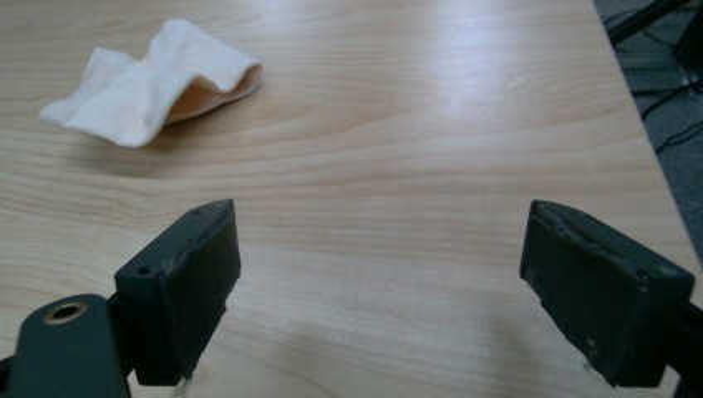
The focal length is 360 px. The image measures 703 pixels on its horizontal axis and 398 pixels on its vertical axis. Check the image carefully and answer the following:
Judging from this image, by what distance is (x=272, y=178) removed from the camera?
0.158m

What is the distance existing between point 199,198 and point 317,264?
65 mm

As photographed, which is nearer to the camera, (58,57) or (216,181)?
(216,181)

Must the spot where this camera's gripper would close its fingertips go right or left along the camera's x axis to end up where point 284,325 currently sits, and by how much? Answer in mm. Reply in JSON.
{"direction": "left", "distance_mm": 31}

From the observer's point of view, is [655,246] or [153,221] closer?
[655,246]

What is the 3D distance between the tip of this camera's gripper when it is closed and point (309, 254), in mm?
34

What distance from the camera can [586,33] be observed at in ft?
0.625

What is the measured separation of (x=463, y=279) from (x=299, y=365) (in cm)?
5.9

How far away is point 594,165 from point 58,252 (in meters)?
0.219

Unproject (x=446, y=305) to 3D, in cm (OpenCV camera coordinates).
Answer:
(3.0, 3.4, 11.4)

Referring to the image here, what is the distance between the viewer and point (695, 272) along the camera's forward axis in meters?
0.110

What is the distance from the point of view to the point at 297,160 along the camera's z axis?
16.2 cm

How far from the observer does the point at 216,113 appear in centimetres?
19.2

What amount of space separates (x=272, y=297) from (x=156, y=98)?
0.387 feet

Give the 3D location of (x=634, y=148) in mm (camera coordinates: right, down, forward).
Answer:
(112, -20, 141)

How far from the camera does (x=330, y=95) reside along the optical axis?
188 mm

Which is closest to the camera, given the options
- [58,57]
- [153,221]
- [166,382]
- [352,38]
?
[166,382]

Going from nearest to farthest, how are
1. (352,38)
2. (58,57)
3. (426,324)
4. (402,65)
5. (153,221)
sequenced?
(426,324)
(153,221)
(402,65)
(352,38)
(58,57)

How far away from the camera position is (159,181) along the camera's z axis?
0.166m

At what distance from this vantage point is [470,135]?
0.516 ft

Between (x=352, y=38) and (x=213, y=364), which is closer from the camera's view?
(x=213, y=364)

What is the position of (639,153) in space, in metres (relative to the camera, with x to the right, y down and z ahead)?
(0.112, -0.018, 0.139)

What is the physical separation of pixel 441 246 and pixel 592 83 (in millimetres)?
114

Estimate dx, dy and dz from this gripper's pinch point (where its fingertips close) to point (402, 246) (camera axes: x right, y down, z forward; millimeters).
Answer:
(9, 10, 17)

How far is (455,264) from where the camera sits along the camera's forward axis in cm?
12.2

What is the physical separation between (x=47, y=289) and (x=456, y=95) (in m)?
0.192

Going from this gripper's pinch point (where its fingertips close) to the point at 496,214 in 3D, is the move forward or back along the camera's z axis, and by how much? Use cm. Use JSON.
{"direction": "forward", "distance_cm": 1.9}
